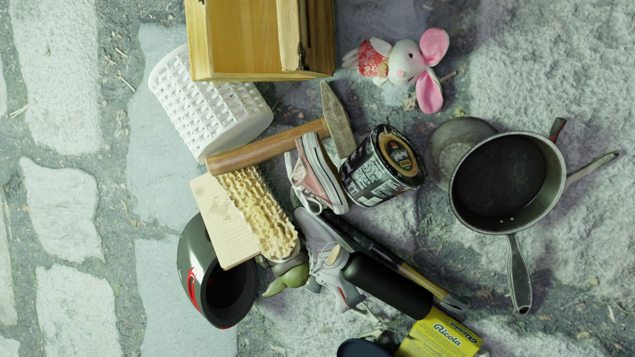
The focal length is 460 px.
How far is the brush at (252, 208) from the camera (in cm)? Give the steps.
Opposite edges: (233, 171), (286, 259)
Actual size across the line of sight ≈ 20.9 cm
Size in pixels = √((286 - 233)² + (259 - 171)²) = 103 px
Depth = focal length · actual size / size in pixels = 460 · 20.9 / 103 = 93.3 cm
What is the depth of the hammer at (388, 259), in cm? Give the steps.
Opposite edges: (319, 214), (468, 310)
Actual size across the line of sight ≈ 34.2 cm
Size in pixels = √((468 - 319)² + (310 - 214)²) = 177 px
Depth = focal length · actual size / size in pixels = 460 · 34.2 / 177 = 88.9 cm
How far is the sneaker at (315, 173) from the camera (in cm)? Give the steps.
Opposite edges: (303, 134), (339, 215)
Actual size across the line of sight ≈ 16.5 cm
Size in pixels = √((339 - 303)² + (215 - 134)²) = 89 px
Depth = focal length · actual size / size in pixels = 460 · 16.5 / 89 = 85.3 cm
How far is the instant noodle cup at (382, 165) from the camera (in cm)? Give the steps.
Opposite edges: (341, 183), (418, 152)
Actual size across the line of sight ≈ 15.4 cm
Size in pixels = √((418 - 341)² + (183 - 152)²) = 83 px
Depth = focal length · actual size / size in pixels = 460 · 15.4 / 83 = 85.3 cm
